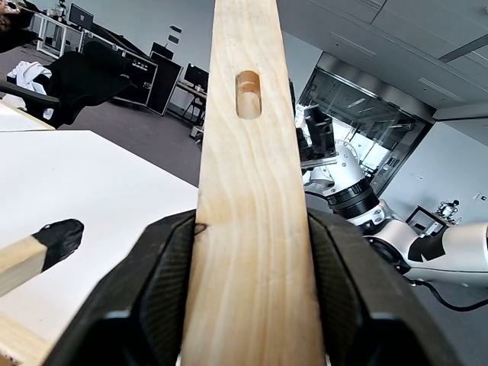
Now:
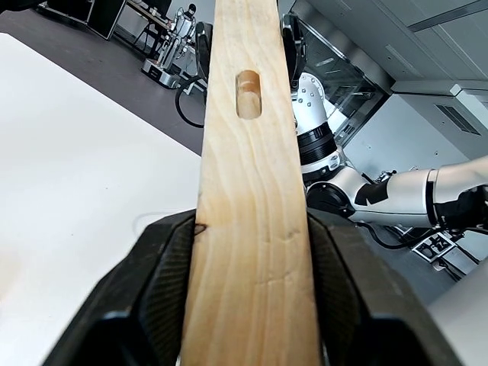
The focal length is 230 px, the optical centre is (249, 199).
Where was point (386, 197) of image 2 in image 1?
[443, 253]
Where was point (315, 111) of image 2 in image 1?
[351, 170]
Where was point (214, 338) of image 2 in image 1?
moved
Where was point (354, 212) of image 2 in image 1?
[409, 269]
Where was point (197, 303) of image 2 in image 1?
moved
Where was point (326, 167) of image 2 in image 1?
[370, 221]
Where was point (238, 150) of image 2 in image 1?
moved
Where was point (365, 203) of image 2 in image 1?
[420, 260]
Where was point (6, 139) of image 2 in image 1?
[91, 220]
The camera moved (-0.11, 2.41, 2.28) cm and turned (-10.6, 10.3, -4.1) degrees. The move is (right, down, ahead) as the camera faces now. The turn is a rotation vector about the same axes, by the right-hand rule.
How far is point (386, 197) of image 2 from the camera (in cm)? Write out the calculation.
Same point in image 1: (443, 253)
Lens distortion: small
Without the rotation = (443, 253) rotated by (10.6, -10.3, 4.1) degrees = (375, 216)
Shift in y = 216 − 197 = 19 px
Pixels from centre = 216 − 199 = 17 px
Depth = (focal length × move down − pixels from centre × move ahead) / shift = (230 × 2.41 − 17 × 2.28) / 19 = (554.3 − 38.76) / 19 = 515.54 / 19 = 27.1 cm
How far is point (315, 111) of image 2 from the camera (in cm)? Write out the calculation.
Same point in image 1: (351, 170)
Lens distortion: small
Without the rotation = (351, 170) rotated by (10.6, -10.3, 4.1) degrees = (311, 134)
Shift in y = 134 − 111 = 23 px
Pixels from centre = 134 − 199 = -65 px
Depth = (focal length × move down − pixels from centre × move ahead) / shift = (230 × 2.41 − (-65) × 2.28) / 23 = (554.3 − (-148.2)) / 23 = 702.5 / 23 = 30.5 cm
